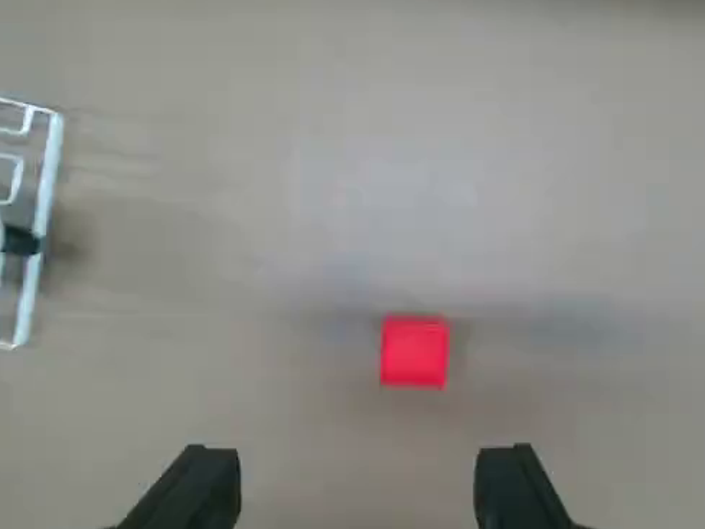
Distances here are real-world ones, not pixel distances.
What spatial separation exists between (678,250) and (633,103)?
14.0cm

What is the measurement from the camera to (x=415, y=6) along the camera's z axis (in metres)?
0.507

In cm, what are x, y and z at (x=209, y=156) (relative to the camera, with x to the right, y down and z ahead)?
(-13.2, -10.0, 53.4)

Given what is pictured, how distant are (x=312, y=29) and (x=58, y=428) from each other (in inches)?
17.91

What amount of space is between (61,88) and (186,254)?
195 mm

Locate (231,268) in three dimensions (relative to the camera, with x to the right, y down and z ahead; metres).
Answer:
(-0.113, 0.005, 0.535)

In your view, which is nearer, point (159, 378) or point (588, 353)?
point (588, 353)

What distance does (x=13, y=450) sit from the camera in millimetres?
570

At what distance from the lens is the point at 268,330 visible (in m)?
0.533

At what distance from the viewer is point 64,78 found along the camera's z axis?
0.547 meters

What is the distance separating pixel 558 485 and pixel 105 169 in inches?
20.61

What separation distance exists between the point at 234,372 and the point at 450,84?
1.103ft

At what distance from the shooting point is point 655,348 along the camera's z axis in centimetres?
49.4

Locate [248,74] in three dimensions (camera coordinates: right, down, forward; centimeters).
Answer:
(-9.5, -17.5, 52.6)

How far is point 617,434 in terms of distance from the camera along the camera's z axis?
50.1 centimetres

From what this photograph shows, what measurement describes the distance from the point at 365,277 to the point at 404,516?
23.5 centimetres

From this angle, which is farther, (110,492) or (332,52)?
(110,492)

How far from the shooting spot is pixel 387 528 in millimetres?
530

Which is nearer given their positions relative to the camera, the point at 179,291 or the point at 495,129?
the point at 495,129

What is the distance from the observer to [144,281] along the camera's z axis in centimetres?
54.6

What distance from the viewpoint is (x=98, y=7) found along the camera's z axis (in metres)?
0.540
